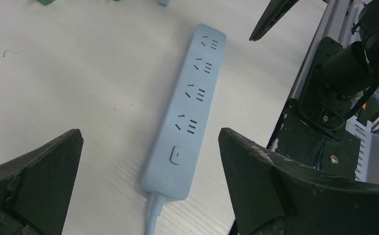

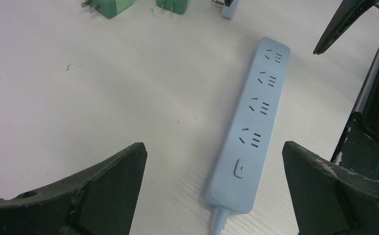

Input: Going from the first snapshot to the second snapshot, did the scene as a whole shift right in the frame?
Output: yes
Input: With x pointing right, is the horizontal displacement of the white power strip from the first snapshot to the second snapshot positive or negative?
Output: positive
